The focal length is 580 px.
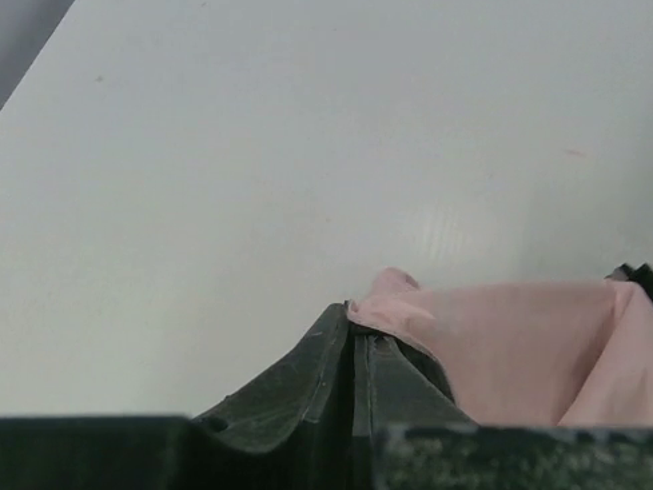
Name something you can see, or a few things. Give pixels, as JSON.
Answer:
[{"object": "umbrella", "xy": [530, 338]}]

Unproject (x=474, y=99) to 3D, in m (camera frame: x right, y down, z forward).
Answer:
(0.119, -0.116, 0.455)

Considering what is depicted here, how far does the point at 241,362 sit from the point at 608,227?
0.269 metres

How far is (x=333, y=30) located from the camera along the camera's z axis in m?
0.514

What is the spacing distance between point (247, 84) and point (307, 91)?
5.4 cm

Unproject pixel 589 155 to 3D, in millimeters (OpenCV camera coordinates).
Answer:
(197, -67, 417)

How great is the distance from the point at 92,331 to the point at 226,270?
0.333 feet

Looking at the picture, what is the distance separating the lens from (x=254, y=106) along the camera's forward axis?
1.603ft

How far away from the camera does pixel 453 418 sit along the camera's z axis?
0.254 ft

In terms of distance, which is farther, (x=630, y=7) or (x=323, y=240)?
(x=630, y=7)

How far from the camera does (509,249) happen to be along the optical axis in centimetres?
39.5

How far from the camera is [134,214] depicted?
18.07 inches

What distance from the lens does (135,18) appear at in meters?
0.561

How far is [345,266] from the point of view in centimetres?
40.9

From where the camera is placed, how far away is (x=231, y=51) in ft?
1.709

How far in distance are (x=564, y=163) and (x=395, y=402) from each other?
15.08 inches

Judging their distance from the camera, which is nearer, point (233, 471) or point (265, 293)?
point (233, 471)

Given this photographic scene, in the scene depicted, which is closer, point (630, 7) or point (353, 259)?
point (353, 259)
